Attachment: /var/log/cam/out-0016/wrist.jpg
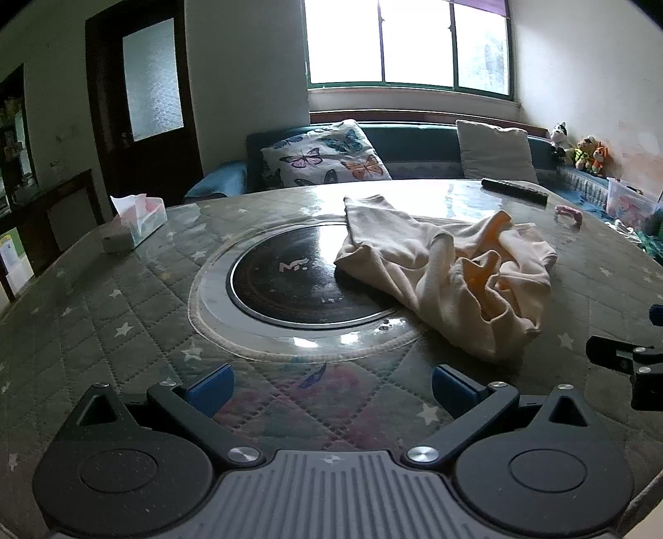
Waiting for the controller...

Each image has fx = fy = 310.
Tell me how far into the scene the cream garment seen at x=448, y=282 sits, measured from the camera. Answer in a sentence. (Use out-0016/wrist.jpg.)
Its depth is about 235 millimetres.
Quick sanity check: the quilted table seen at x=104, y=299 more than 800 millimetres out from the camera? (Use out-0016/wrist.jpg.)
Nope
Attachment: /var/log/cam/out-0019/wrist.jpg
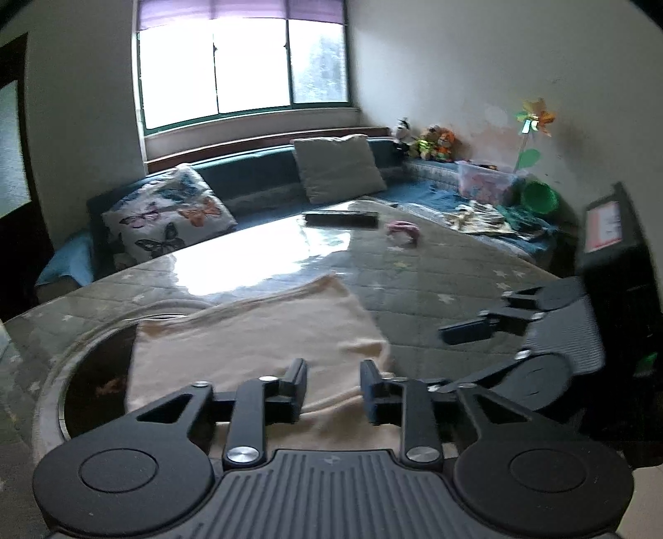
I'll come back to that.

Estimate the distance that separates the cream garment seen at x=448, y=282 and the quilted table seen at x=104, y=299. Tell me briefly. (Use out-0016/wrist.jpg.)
Close to 408 millimetres.
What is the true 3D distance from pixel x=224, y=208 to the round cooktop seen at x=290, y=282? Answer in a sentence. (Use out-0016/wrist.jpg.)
It comes to 330 millimetres.
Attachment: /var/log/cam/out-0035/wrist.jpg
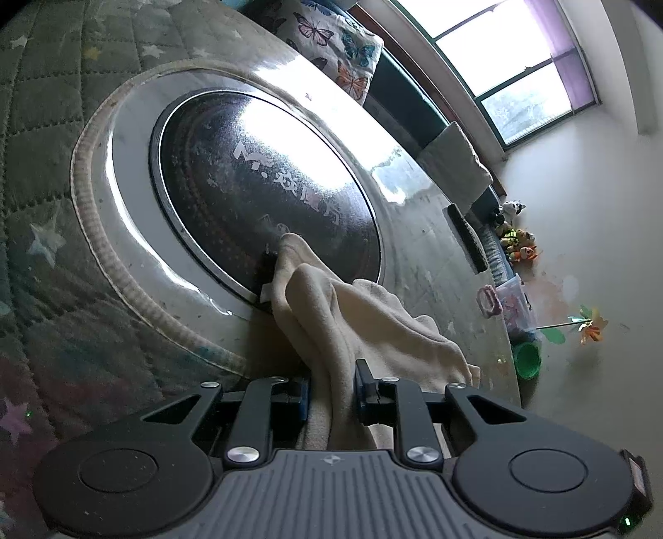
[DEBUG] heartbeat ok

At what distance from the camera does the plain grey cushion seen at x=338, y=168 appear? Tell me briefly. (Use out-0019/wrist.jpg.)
Roughly 1980 millimetres from the viewpoint.
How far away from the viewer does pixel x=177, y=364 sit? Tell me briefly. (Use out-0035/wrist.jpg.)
Maybe 123 millimetres.
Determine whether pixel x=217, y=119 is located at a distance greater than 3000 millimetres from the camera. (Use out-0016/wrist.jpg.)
Nope
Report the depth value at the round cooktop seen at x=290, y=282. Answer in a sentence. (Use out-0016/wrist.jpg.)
That's 336 millimetres.
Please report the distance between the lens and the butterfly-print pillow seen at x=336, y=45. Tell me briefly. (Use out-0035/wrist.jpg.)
Looks like 1119 millimetres.
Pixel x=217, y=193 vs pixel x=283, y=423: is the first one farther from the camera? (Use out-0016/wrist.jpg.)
Yep
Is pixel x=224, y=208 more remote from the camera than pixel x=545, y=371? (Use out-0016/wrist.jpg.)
Yep
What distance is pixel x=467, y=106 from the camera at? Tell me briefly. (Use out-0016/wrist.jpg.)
2282 millimetres from the camera.
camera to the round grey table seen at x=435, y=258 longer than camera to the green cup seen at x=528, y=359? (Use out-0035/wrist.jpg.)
Nope
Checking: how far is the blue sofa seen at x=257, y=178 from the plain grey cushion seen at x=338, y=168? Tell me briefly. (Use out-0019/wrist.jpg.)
546 millimetres or so.
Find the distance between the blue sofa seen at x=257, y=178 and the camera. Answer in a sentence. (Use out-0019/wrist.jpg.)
It's about 1859 millimetres away.
